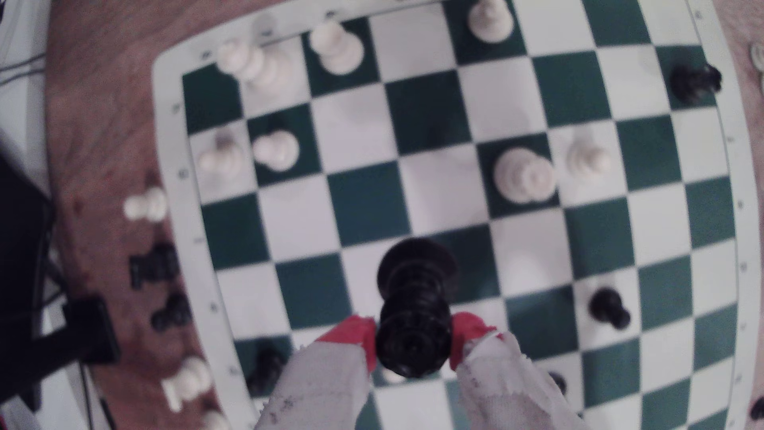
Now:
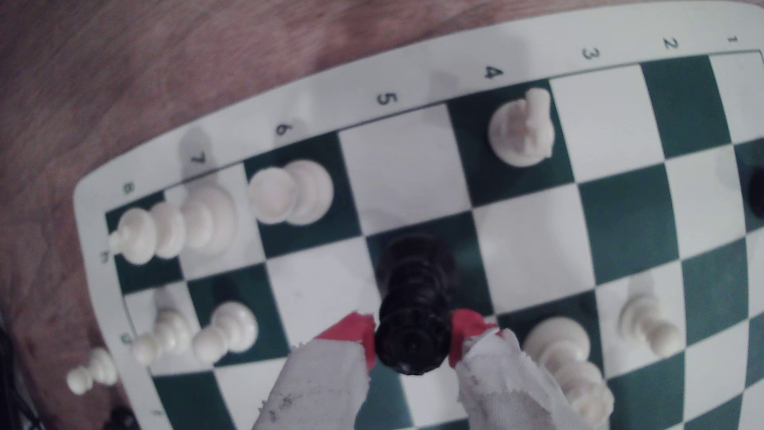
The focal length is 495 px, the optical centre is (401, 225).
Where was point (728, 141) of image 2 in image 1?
[649, 43]
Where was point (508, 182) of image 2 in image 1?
[482, 51]
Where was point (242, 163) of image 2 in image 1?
[300, 36]
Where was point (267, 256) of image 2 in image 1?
[312, 96]
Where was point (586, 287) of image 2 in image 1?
[539, 126]
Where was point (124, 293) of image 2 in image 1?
[190, 134]
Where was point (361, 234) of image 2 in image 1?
[380, 80]
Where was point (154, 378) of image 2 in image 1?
[202, 205]
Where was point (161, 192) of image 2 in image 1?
hidden
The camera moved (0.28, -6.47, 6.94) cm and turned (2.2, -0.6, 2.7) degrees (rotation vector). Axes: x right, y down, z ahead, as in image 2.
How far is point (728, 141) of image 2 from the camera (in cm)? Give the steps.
Match in image 1: (649, 43)
Lens distortion: too large to triangulate
Depth by eye ≈ 15.0 cm
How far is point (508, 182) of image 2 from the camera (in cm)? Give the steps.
Match in image 1: (482, 51)
Lens distortion: too large to triangulate
Depth by eye ≈ 16.1 cm
